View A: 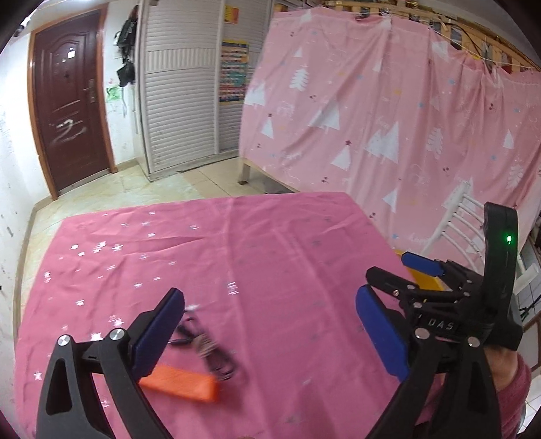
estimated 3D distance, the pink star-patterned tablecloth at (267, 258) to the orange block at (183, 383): 18 cm
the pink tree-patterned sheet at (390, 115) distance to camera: 91 cm
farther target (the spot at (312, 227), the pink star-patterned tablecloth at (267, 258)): the spot at (312, 227)
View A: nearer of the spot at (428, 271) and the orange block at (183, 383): the orange block at (183, 383)
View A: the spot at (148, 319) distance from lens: 7 cm
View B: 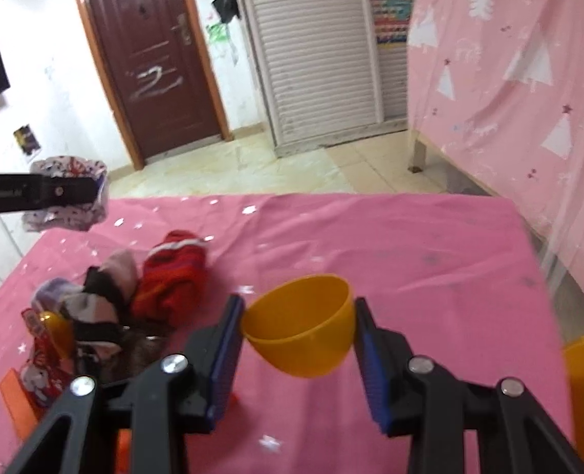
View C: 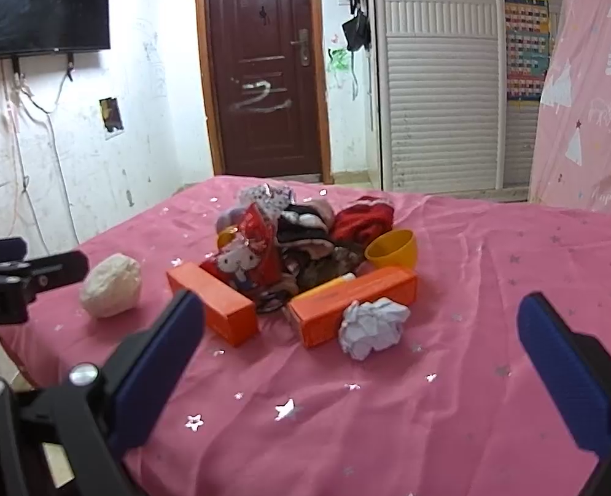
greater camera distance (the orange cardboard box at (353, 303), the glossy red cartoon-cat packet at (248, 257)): the glossy red cartoon-cat packet
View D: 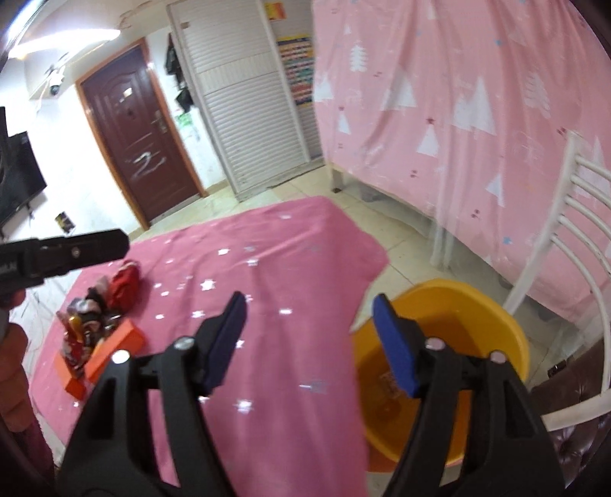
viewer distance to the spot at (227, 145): 180 cm
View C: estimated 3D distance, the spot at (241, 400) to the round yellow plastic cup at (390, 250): 18 cm
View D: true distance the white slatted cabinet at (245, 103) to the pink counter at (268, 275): 194 cm
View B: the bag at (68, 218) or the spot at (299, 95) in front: the bag at (68, 218)
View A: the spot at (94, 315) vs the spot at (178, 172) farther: the spot at (178, 172)
